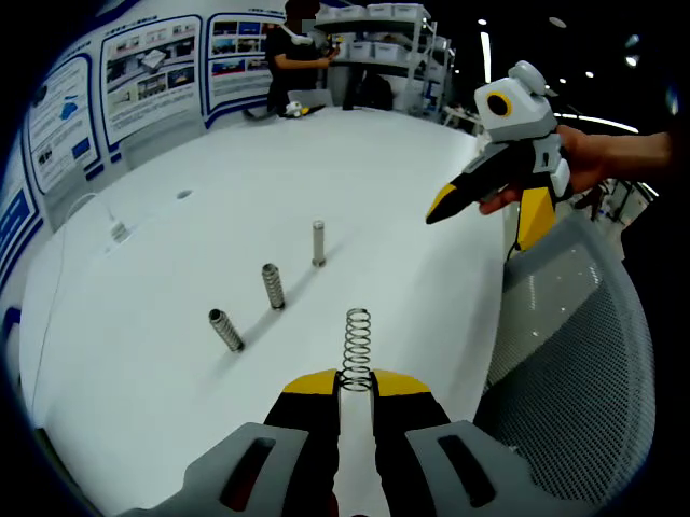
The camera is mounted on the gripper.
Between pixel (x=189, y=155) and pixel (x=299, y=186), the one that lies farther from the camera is pixel (x=189, y=155).
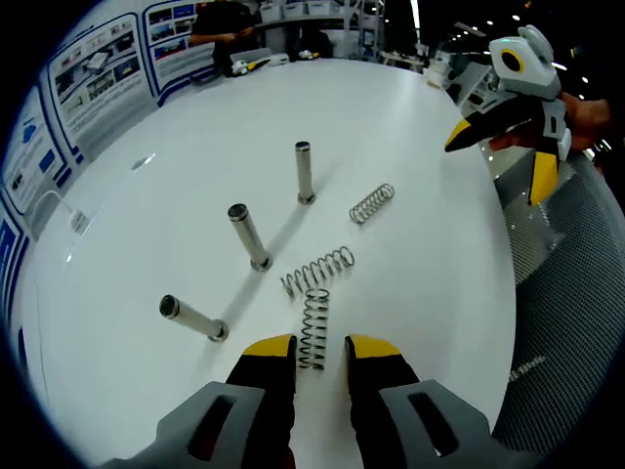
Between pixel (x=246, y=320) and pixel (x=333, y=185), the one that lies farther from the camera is pixel (x=333, y=185).
